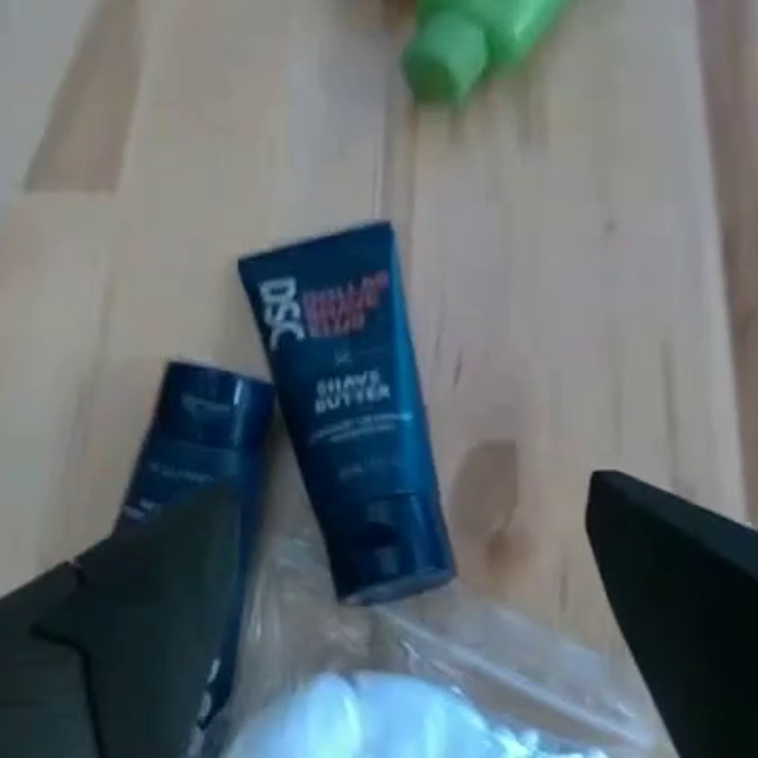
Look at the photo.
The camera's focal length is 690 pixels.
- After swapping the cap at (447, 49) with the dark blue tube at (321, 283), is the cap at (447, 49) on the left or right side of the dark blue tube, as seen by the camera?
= left
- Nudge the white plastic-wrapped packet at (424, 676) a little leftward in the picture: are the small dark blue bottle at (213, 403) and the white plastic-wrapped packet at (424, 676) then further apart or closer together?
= closer together
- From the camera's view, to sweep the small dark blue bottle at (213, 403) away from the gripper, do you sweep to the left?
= yes
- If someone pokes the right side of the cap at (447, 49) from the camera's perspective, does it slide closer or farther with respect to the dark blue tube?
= closer
